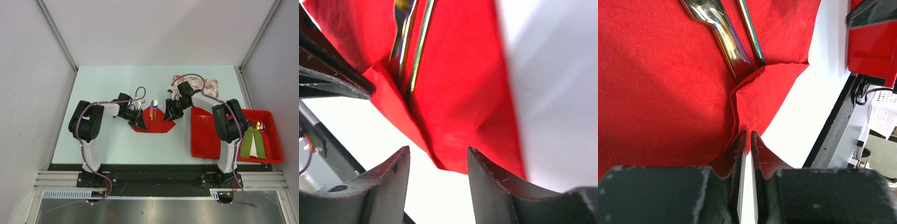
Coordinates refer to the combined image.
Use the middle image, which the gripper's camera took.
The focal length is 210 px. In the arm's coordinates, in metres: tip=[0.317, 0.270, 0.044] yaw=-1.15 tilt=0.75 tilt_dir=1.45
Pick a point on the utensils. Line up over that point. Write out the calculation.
Utensils: at (420, 46)
Where the gripper would land: (461, 131)
Error right in the picture ≈ -0.038 m
Error up in the picture ≈ 0.064 m
Picture right, in the arm's axes = (cos(yaw), sin(yaw)) = (cos(-1.15), sin(-1.15)) = (0.408, -0.913)
Picture up, in the arm's axes = (-sin(yaw), cos(yaw)) = (0.913, 0.408)
Move = error right * picture right + error up * picture up = -0.038 * (0.408, -0.913) + 0.064 * (0.913, 0.408) = (0.043, 0.061) m
Goal = tip + move = (0.317, 0.270) + (0.043, 0.061) = (0.360, 0.331) m
Distance to move = sqrt(0.043^2 + 0.061^2) = 0.075 m
Lined up to begin with (within 0.02 m)? 0.075 >= 0.02, so no
